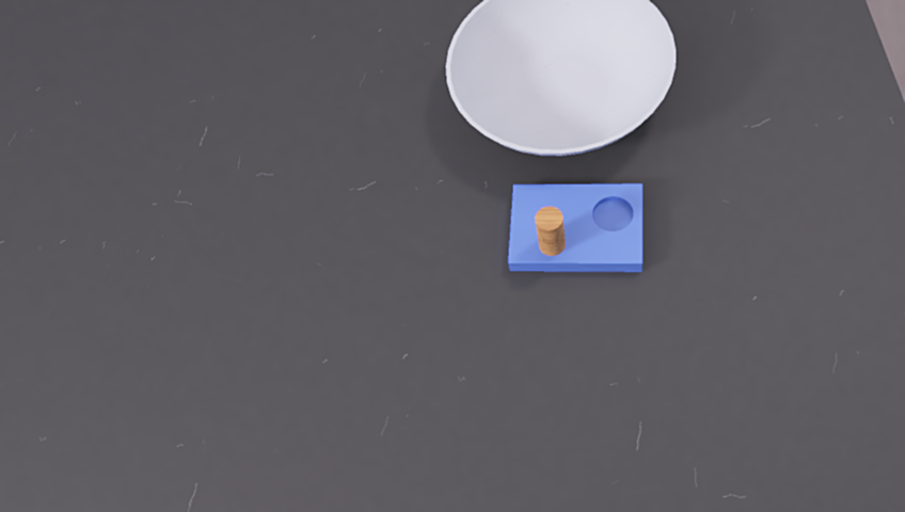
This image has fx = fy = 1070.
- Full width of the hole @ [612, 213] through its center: 2.9 centimeters
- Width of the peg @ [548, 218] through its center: 1.9 centimeters
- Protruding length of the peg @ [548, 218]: 3.6 centimeters
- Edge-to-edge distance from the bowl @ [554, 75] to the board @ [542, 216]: 2.1 centimeters
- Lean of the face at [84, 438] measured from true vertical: 90 deg
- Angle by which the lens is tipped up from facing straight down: 30 deg
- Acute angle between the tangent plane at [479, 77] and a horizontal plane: 41 deg
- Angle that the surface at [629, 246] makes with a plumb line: 90 deg
